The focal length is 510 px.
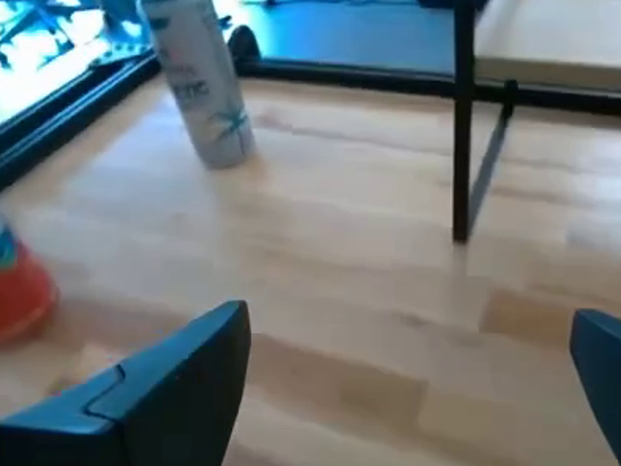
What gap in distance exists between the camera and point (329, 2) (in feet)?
10.382

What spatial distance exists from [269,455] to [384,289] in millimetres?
131

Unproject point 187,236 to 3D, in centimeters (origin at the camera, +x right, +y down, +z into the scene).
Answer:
(-9.9, 0.3, 43.6)

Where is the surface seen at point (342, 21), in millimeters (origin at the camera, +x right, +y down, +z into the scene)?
(186, -1201, 2920)

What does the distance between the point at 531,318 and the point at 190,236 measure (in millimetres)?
272

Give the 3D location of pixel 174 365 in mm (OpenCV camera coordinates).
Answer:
(-20, 19, 78)

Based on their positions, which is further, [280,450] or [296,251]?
[296,251]

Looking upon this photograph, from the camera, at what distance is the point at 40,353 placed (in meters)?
0.374

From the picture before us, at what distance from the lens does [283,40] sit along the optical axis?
9.445 feet

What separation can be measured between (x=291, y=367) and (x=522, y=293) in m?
0.160

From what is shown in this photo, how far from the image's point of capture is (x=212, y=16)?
41.9cm

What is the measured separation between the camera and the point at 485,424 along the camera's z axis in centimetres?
27.3

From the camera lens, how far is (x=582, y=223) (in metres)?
0.365

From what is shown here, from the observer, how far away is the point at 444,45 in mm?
2507

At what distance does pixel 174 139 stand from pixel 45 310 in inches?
9.03

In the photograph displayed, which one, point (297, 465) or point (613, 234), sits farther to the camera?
point (613, 234)

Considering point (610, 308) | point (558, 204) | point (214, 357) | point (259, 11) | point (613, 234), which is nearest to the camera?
point (214, 357)

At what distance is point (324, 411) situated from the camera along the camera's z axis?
29.9 cm

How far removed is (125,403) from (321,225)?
352mm

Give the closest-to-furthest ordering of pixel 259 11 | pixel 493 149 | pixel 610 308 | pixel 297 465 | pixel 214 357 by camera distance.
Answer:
pixel 214 357, pixel 297 465, pixel 610 308, pixel 493 149, pixel 259 11

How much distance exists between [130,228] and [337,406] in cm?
25.4

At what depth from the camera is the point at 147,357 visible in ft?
0.269

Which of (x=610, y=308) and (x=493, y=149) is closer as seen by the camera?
(x=610, y=308)
